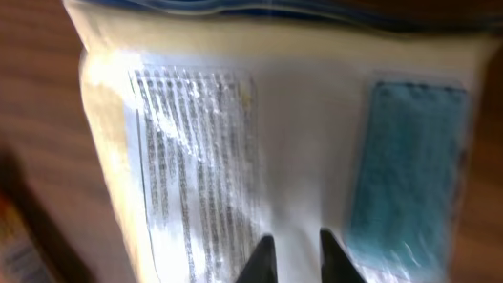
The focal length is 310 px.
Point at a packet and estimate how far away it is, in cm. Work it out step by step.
Pixel: (282, 102)
Edges: (96, 145), (466, 156)
Span in pixels = √((466 - 96)² + (156 - 145)²) = 370 px
Real span ≈ 14.7 cm
Distance = focal length × real span / span in pixels = 310 × 14.7 / 370 = 12.3 cm
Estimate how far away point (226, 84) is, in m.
0.117
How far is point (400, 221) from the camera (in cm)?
12.9
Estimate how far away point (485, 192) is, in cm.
12.5
